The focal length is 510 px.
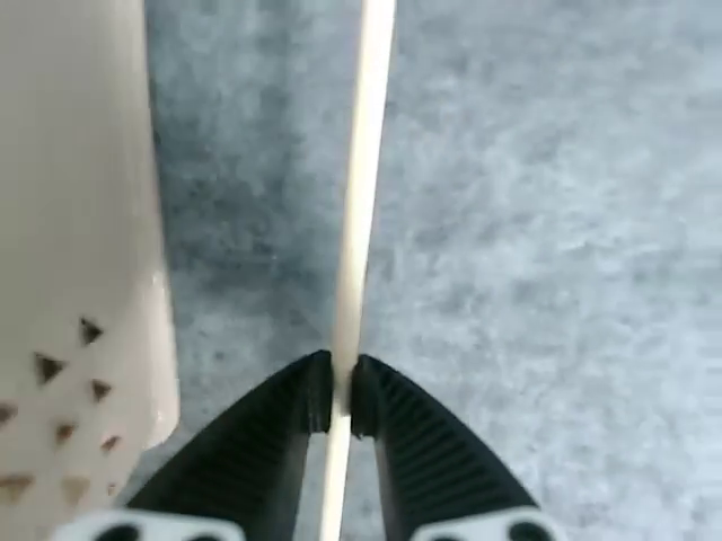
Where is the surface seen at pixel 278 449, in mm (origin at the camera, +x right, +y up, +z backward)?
(-18, -33, -93)

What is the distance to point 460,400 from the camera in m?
0.156

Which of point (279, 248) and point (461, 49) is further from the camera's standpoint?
point (279, 248)

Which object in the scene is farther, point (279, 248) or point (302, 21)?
point (279, 248)

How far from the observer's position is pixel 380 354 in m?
0.151

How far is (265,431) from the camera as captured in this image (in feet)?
0.319

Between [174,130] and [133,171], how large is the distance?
15 millimetres

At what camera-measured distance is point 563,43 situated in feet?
0.386

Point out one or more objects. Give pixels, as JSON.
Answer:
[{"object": "perforated plastic basket", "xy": [80, 225]}]

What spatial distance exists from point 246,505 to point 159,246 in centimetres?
8.5

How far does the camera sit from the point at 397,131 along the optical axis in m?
0.127

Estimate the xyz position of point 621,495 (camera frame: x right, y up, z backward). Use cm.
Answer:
(8.0, -7.3, -16.6)

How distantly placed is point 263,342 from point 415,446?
71 mm

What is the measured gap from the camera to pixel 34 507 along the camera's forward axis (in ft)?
0.314

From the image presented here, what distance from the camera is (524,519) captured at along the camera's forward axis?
0.244ft

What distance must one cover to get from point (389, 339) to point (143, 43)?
0.099m

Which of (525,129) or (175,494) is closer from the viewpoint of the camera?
(175,494)

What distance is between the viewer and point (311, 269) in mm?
143
